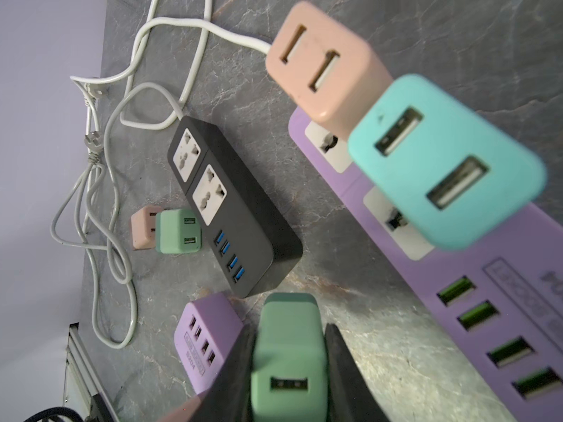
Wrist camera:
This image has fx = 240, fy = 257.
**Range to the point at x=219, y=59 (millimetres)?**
238 mm

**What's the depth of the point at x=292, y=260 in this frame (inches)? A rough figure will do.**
6 in

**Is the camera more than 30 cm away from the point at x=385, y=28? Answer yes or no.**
No

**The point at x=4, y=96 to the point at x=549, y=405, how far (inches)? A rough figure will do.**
30 in

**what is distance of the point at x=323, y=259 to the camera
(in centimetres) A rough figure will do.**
16 cm

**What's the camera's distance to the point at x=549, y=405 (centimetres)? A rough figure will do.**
7 cm

